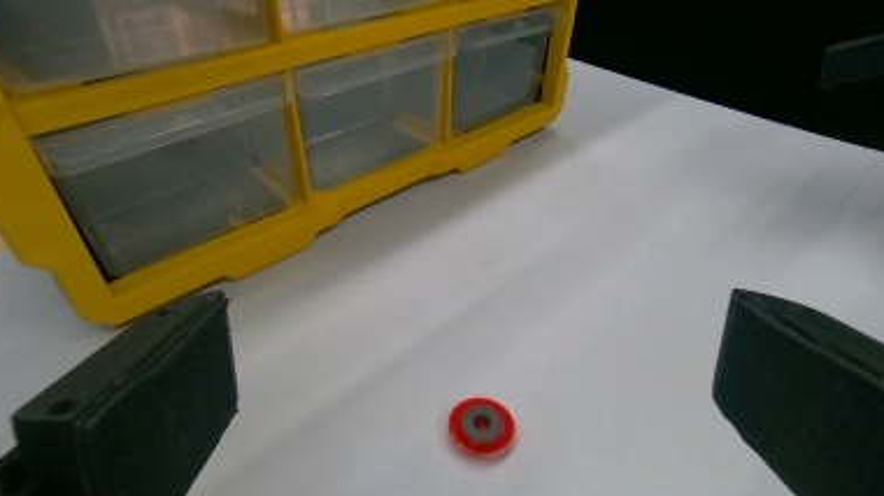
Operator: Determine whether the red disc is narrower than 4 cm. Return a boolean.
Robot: True
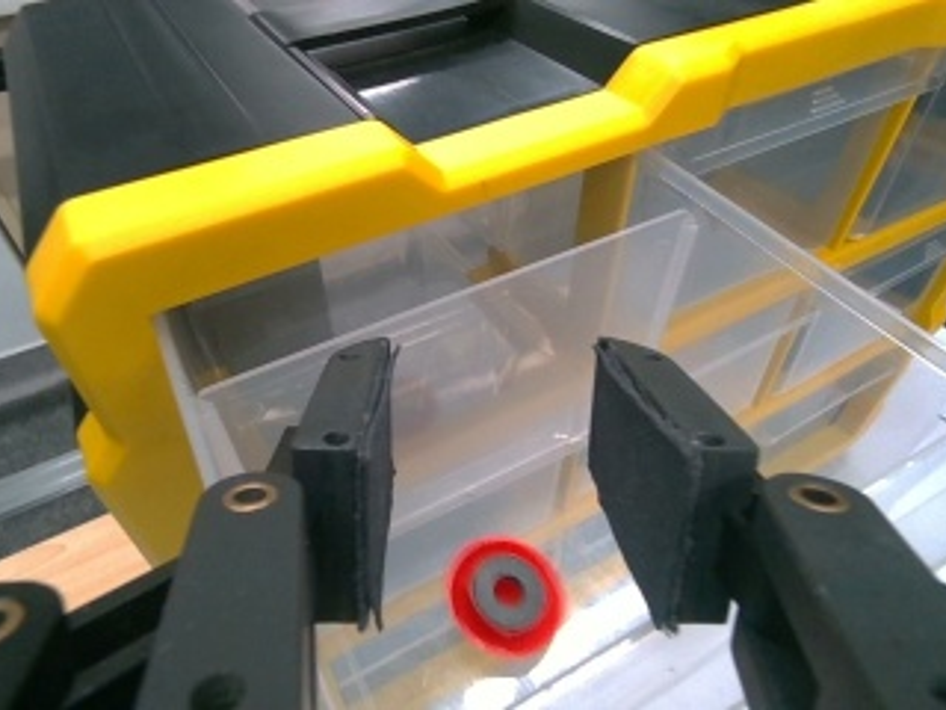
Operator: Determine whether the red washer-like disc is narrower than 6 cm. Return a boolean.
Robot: True
